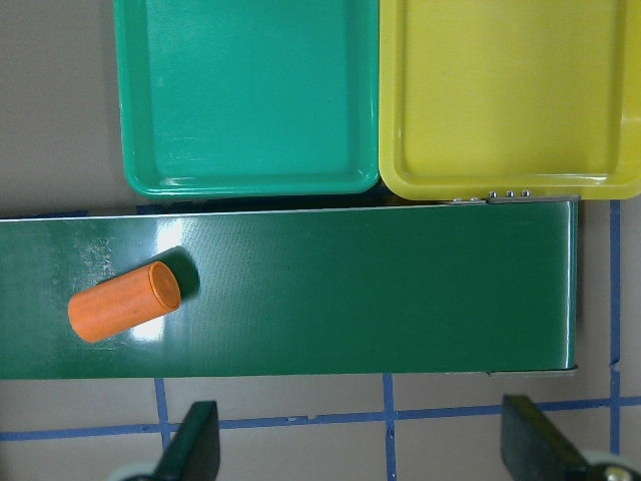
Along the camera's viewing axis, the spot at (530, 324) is forty-one centimetres out.
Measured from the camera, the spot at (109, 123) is forty-seven centimetres away.
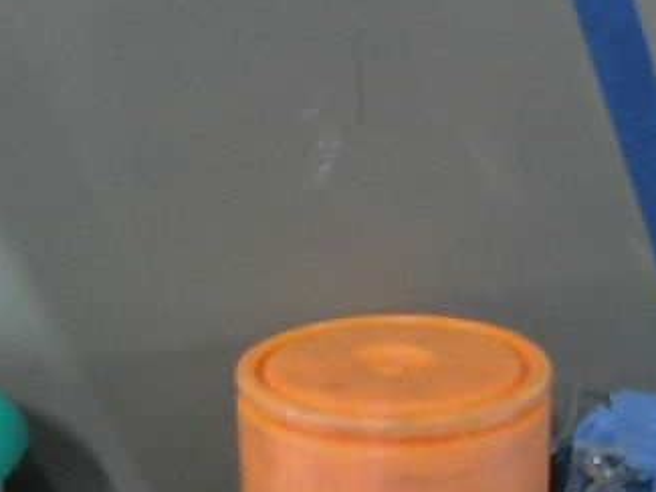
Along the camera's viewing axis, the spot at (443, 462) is twelve centimetres out.
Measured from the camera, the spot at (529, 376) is thirteen centimetres away.
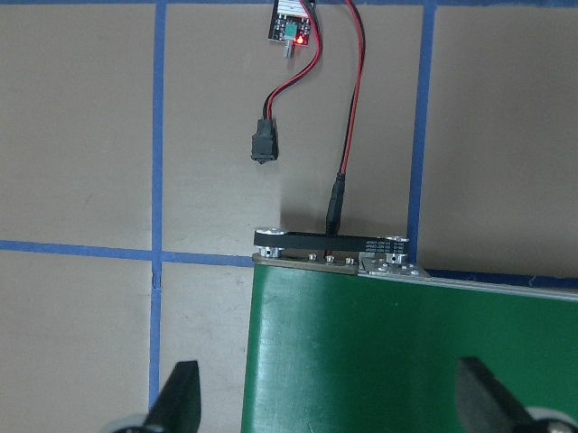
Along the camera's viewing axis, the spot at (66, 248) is forty-one centimetres out.
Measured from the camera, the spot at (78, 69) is forty centimetres away.
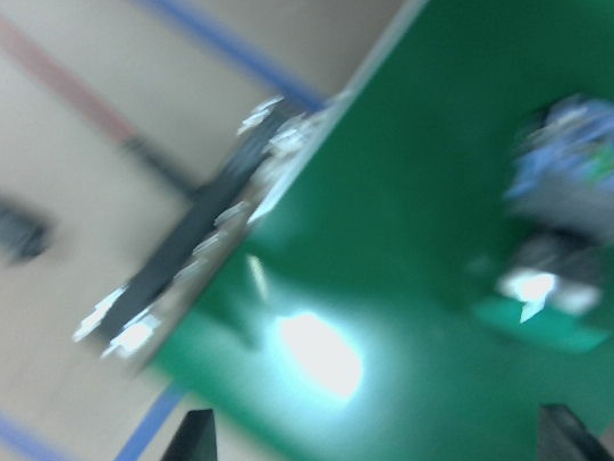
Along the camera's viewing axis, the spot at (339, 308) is nineteen centimetres out.
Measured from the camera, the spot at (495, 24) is eighteen centimetres away.
